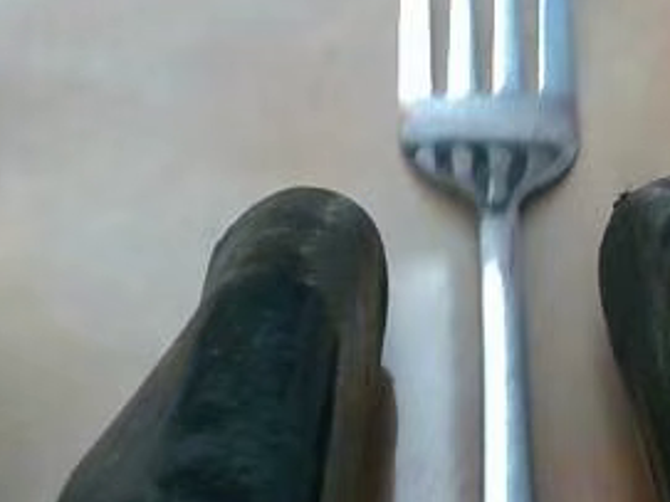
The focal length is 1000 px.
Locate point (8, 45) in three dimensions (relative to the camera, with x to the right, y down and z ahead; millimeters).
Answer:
(-41, -26, 139)

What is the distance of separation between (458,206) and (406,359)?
0.022 metres

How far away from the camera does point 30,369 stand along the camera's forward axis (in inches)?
4.24

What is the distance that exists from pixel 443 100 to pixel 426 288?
0.027m

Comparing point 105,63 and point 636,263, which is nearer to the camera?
point 636,263

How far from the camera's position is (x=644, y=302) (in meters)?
0.094

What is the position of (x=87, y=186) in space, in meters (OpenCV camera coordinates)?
(-0.028, -0.007, 0.123)

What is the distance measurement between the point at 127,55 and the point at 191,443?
0.083 meters

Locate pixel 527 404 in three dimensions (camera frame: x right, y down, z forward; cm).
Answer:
(1.9, 1.5, 9.6)

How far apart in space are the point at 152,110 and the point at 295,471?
0.076 meters

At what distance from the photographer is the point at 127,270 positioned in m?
0.115

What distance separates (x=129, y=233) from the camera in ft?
0.387

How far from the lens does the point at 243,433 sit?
0.064 metres

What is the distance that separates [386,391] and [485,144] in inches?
1.35

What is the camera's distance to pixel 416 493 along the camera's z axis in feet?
0.309

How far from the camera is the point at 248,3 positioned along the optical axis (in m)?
0.140

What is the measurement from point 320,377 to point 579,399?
0.034 m

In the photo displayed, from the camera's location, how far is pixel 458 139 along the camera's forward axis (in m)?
0.120

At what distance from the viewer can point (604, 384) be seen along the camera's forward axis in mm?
99
